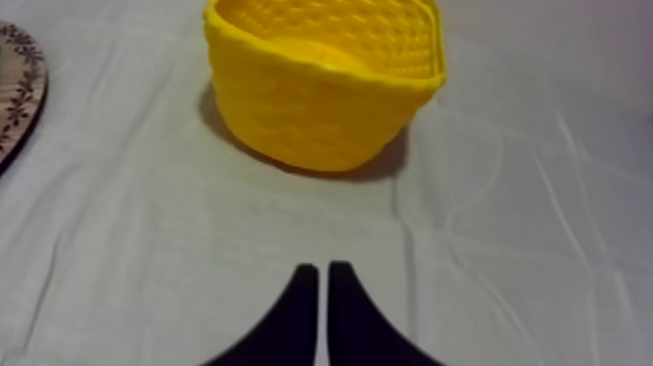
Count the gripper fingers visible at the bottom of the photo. There are two gripper fingers.
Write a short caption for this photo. Robot gripper facing a yellow basket
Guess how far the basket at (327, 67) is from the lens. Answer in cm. 27.4 cm from the camera.
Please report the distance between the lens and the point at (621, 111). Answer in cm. Its depth is about 64.8 cm.
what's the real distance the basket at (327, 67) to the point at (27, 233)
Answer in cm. About 22.6 cm.
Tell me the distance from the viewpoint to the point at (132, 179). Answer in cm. Roughly 31.1 cm.
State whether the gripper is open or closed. Closed, or very nearly
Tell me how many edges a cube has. A cube has 12 edges.
